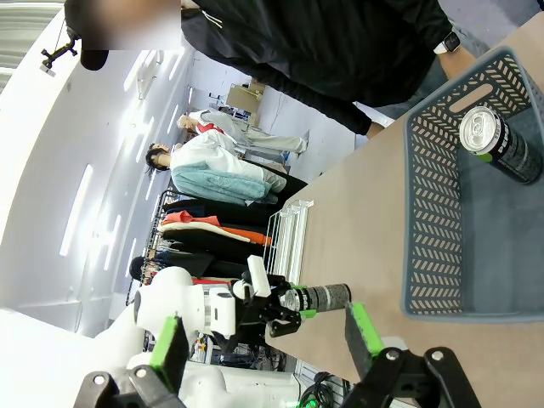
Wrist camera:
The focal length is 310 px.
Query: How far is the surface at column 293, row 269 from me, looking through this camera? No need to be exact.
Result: ~1.1 meters
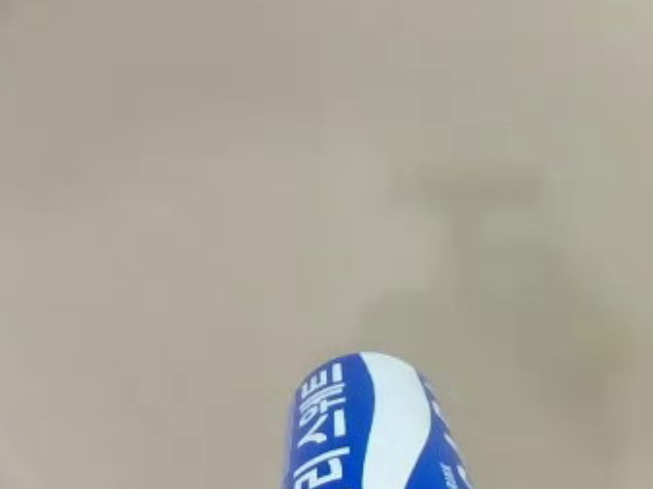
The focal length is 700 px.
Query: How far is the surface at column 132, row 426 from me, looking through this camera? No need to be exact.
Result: ~0.4 meters
